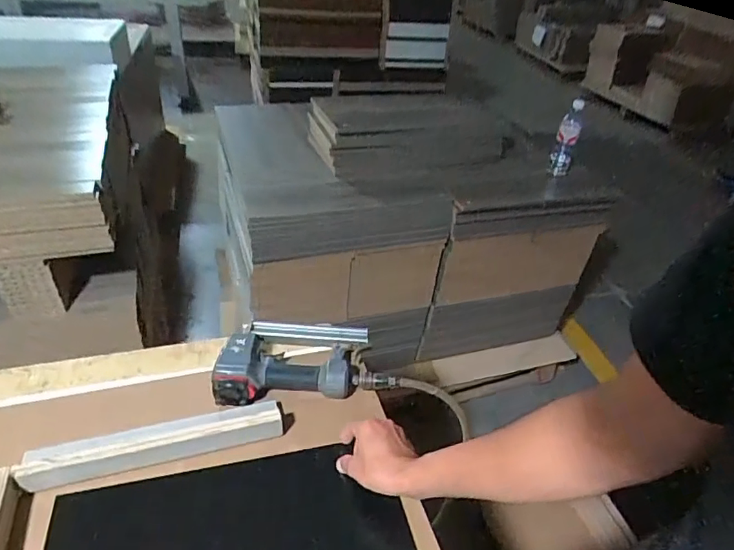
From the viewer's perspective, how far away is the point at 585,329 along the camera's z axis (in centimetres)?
173.9

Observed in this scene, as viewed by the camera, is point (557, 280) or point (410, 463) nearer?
point (410, 463)

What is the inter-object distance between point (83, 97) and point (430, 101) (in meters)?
0.945

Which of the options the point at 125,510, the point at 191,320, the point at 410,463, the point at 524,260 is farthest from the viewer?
the point at 191,320

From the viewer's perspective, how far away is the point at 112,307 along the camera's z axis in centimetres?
127.1

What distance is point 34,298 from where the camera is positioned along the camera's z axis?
3.852 ft

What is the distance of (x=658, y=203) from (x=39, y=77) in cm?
174.0

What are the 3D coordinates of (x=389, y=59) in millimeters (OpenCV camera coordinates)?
(79, -741, 1754)

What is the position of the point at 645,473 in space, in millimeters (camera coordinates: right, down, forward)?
(216, 154, 394)

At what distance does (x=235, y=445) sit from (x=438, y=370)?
106.5 centimetres

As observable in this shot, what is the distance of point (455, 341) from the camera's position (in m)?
1.626

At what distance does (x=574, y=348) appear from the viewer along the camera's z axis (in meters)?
1.738

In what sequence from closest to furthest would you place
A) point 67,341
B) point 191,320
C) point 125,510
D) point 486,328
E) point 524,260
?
point 125,510
point 67,341
point 524,260
point 486,328
point 191,320

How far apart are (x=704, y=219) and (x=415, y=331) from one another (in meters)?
0.943

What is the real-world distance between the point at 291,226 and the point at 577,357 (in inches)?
44.31

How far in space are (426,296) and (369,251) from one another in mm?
260

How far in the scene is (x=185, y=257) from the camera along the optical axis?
2.281 meters

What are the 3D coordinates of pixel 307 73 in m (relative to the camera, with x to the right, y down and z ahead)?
(-0.226, -0.770, 1.952)

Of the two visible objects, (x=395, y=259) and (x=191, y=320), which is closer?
(x=395, y=259)

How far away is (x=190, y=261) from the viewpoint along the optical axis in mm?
2294

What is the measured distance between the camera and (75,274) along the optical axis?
1190mm

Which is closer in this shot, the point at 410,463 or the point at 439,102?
the point at 410,463

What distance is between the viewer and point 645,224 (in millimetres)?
1521
